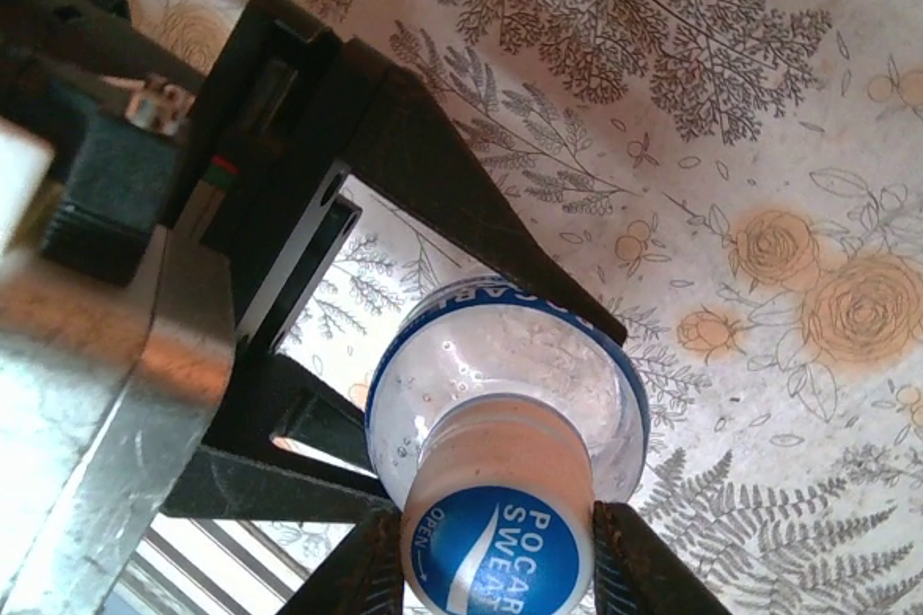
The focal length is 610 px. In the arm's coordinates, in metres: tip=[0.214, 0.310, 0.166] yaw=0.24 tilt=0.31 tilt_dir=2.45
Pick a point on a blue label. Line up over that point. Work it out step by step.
Blue label: pixel (492, 552)
Going straight down, the gripper lands at: (496, 536)
Gap right in the image: about 0.001 m
Gap up in the image: about 0.001 m
Image right, in the arm's axes = (cos(yaw), sin(yaw)) = (cos(0.24), sin(0.24)) = (0.971, 0.238)
Image up, in the arm's axes = (-sin(yaw), cos(yaw)) = (-0.238, 0.971)
Move = gap right * image right + gap up * image up = 0.001 * (0.971, 0.238) + 0.001 * (-0.238, 0.971) = (0.001, 0.001) m
New position = tip + move = (0.214, 0.310) + (0.001, 0.001) = (0.215, 0.311) m
Length of the move = sqrt(0.001^2 + 0.001^2) = 0.001 m
Already lined up (within 0.02 m)? 0.001 < 0.02, so yes
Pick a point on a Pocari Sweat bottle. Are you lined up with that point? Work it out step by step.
Pocari Sweat bottle: pixel (507, 411)
Going straight down, the gripper lands at: (496, 536)
Gap right in the image: about 0.000 m
Gap up in the image: about 0.016 m
Image right, in the arm's axes = (cos(yaw), sin(yaw)) = (cos(0.24), sin(0.24)) = (0.971, 0.238)
Image up, in the arm's axes = (-sin(yaw), cos(yaw)) = (-0.238, 0.971)
Move = gap right * image right + gap up * image up = 0.000 * (0.971, 0.238) + 0.016 * (-0.238, 0.971) = (-0.004, 0.016) m
New position = tip + move = (0.214, 0.310) + (-0.004, 0.016) = (0.210, 0.326) m
Length of the move = sqrt((-0.004)^2 + 0.016^2) = 0.016 m
Lined up (within 0.02 m)? 0.016 < 0.02, so yes
